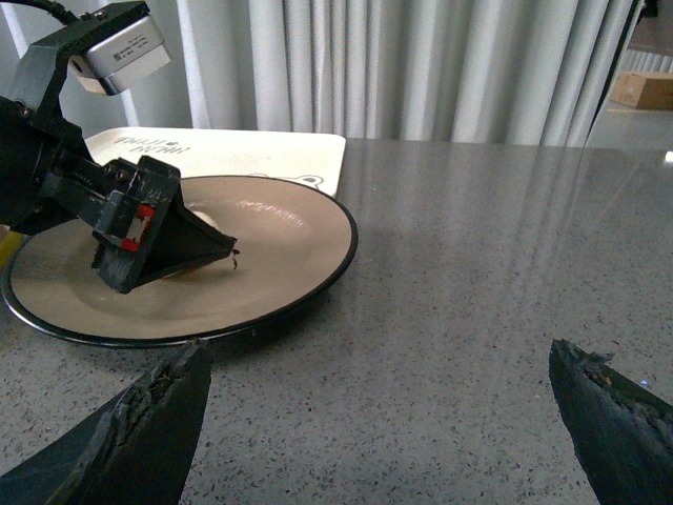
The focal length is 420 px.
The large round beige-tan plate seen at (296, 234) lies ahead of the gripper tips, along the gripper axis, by 8.6 in.
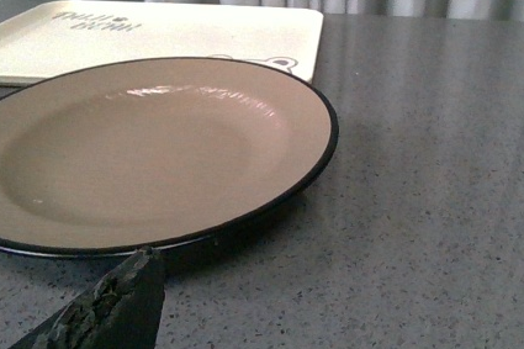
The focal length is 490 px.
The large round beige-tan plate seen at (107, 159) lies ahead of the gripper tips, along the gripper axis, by 7.6 in.
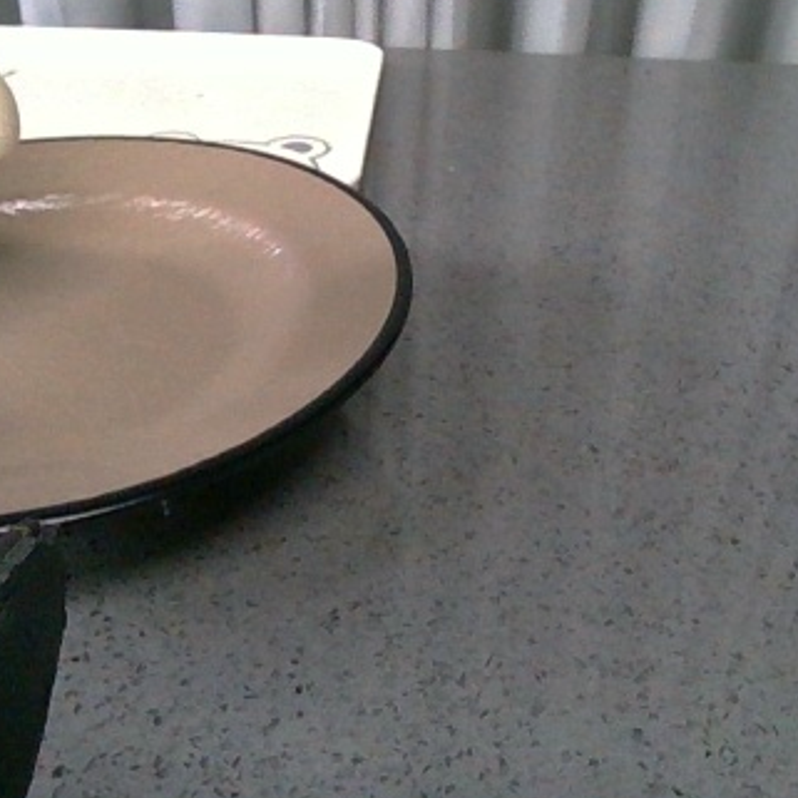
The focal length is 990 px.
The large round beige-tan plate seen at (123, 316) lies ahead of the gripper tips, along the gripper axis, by 8.1 in.
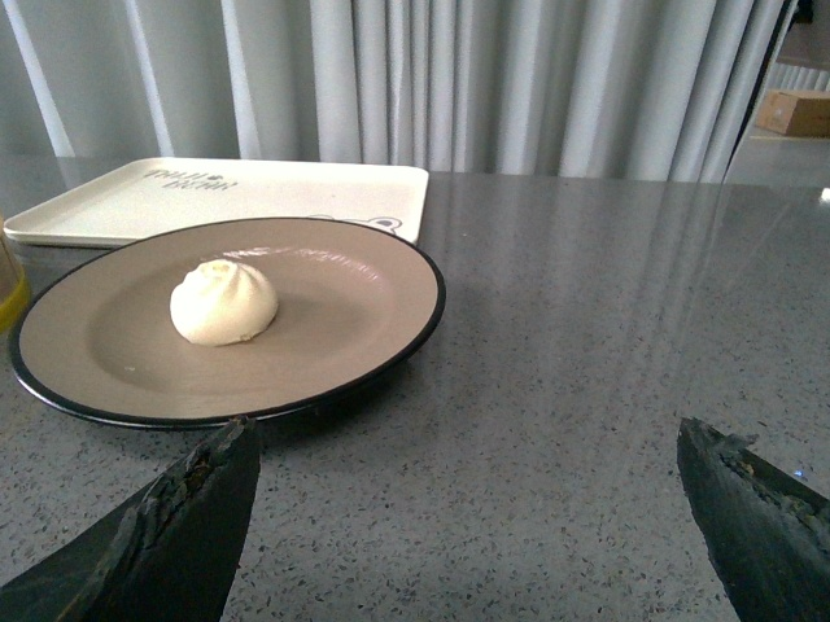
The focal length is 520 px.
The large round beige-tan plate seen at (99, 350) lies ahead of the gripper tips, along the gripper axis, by 5.5 in.
